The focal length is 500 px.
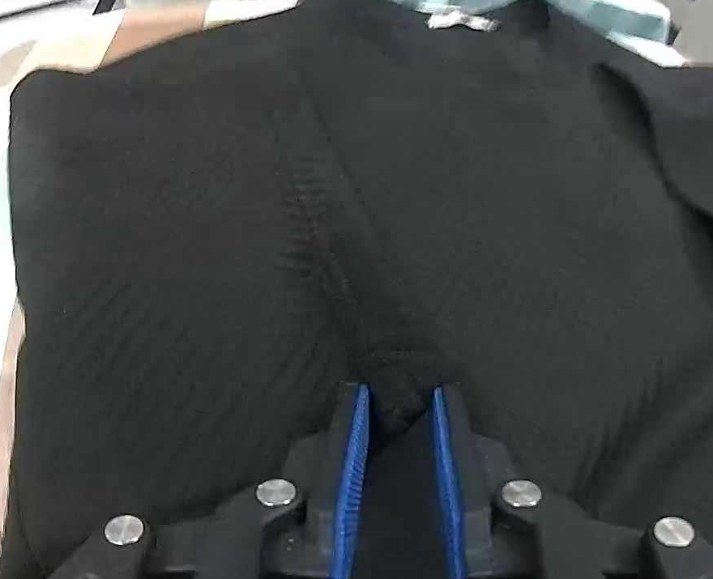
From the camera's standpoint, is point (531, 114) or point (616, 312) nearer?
point (616, 312)

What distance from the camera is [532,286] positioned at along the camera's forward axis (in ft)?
0.695

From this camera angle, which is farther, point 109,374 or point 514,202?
point 514,202

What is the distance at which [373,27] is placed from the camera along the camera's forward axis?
32.0cm

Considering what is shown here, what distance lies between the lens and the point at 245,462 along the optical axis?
148 mm

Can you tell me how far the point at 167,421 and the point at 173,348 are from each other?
0.026 metres

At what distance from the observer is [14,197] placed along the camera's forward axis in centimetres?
19.1

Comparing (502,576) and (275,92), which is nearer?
(502,576)

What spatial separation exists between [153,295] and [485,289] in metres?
0.133

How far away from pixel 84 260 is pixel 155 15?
26.4cm

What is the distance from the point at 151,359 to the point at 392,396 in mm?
84

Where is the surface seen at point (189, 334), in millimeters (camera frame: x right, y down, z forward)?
(-58, 16, 168)

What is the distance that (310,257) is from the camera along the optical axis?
7.85 inches

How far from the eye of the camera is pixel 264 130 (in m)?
0.242

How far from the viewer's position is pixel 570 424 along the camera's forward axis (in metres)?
0.176

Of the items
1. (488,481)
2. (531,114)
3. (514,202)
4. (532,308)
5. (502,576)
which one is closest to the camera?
(502,576)

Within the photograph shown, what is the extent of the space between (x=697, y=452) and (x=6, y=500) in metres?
0.280

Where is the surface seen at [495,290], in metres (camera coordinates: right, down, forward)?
(0.059, 0.000, 0.207)

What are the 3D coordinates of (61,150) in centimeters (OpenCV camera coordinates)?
(-14.6, -6.6, 20.9)

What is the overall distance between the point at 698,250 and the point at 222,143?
27.3cm

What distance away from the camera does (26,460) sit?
0.134 m

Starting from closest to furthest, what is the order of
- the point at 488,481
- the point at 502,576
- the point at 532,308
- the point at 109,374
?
the point at 502,576, the point at 488,481, the point at 109,374, the point at 532,308

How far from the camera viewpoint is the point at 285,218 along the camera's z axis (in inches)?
8.27
